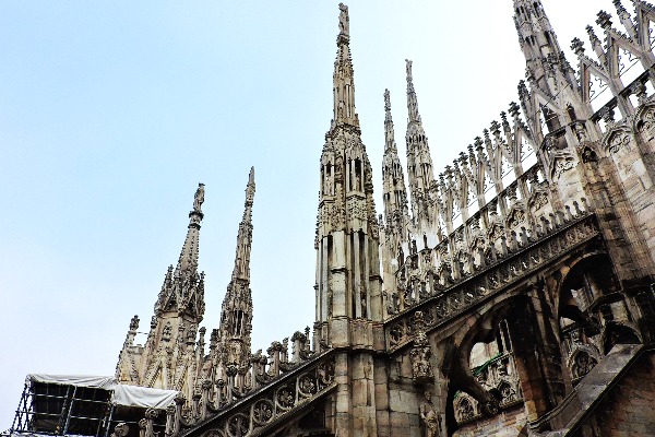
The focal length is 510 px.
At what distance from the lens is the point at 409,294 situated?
34.2ft

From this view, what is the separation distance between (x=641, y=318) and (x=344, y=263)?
7687 mm

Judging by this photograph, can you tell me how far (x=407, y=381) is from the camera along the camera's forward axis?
886cm

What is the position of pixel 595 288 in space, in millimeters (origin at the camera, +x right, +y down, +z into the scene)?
(7201, 1892, 13695)

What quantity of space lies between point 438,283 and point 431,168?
20.0 metres

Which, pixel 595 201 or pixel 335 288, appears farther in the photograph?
pixel 595 201

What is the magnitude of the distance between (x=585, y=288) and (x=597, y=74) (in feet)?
25.5

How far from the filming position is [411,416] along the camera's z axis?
28.0 ft

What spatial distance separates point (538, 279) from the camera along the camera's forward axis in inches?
472

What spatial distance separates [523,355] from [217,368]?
46.2 ft

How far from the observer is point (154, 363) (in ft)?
73.4

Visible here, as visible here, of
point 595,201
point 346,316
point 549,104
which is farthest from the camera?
point 549,104

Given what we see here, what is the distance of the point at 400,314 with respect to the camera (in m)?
9.55

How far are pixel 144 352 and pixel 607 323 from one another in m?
19.2

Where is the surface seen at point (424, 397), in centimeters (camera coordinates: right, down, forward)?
(166, 307, 876)

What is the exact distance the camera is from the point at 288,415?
308 inches

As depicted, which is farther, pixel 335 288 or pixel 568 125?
pixel 568 125

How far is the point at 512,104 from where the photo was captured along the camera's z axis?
70.8 feet

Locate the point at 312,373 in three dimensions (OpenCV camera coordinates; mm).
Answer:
(-244, 2562, 8453)

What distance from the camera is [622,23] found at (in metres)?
16.9

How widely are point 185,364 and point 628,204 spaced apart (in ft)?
59.4

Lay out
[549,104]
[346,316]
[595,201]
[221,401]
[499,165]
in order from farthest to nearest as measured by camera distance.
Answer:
1. [499,165]
2. [549,104]
3. [595,201]
4. [346,316]
5. [221,401]

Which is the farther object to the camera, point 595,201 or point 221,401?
point 595,201
